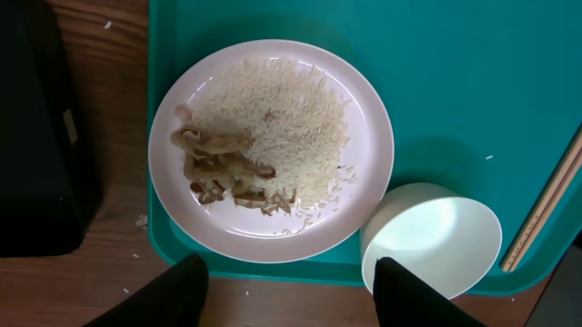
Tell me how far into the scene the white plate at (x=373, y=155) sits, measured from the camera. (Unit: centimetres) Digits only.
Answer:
24
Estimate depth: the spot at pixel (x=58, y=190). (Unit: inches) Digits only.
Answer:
9
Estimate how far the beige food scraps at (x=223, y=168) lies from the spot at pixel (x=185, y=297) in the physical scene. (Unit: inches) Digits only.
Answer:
6
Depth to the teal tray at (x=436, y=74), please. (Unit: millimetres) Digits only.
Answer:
229
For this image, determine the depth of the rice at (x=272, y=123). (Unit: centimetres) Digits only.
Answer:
22
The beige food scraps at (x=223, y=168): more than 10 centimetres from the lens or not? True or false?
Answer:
True
